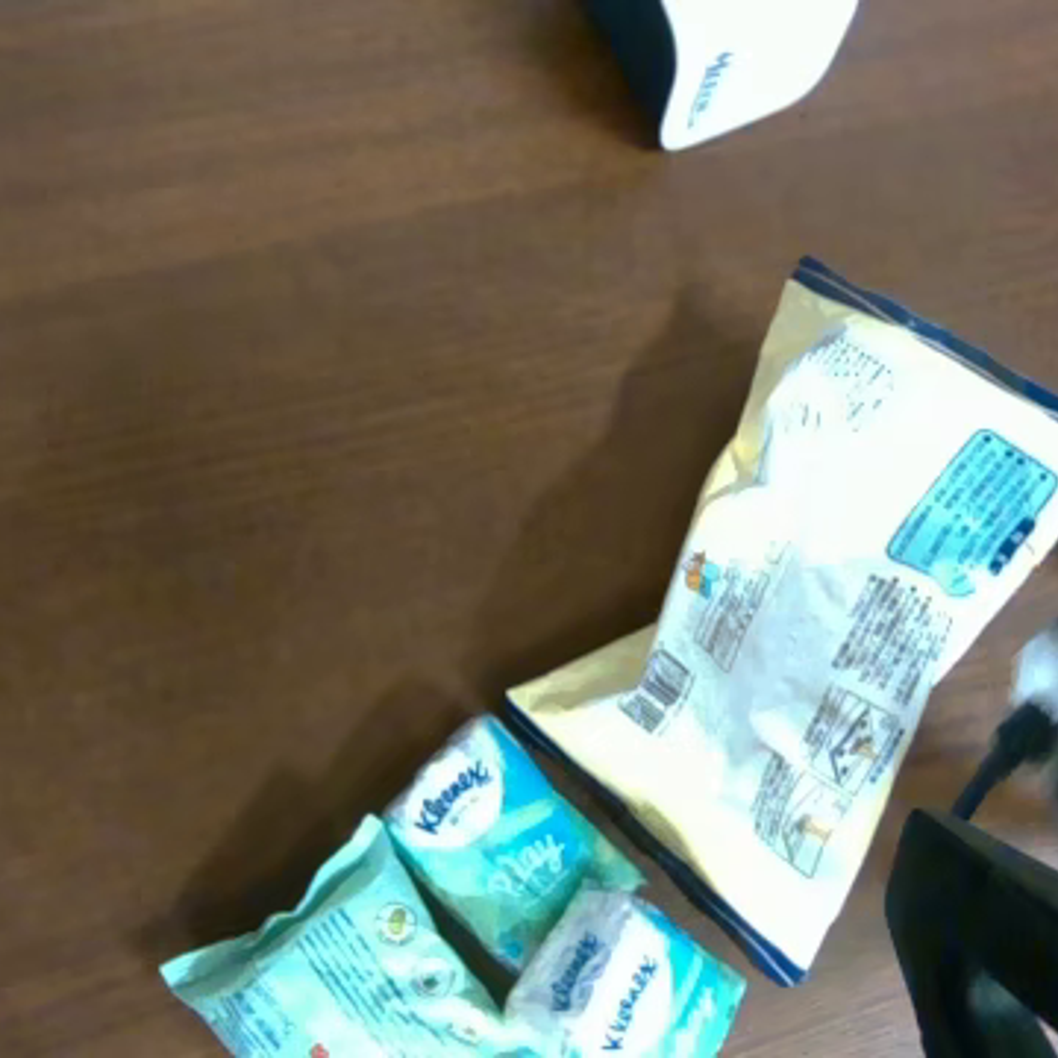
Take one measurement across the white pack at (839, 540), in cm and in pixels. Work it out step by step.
Real size ≈ 20.4 cm
Endpoints: (649, 845), (963, 344)
Size in pixels = sqrt((963 - 649)^2 + (845 - 344)^2) = 591 px
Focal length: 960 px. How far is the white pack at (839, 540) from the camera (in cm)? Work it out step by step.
Depth = focal length * real size / size in pixels = 960 * 20.4 / 591 = 33.1 cm
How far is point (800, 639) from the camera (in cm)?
33.1
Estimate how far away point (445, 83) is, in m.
0.421
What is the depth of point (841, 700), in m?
0.327
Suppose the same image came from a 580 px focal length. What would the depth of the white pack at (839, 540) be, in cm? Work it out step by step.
Depth = focal length * real size / size in pixels = 580 * 20.4 / 591 = 20.0 cm
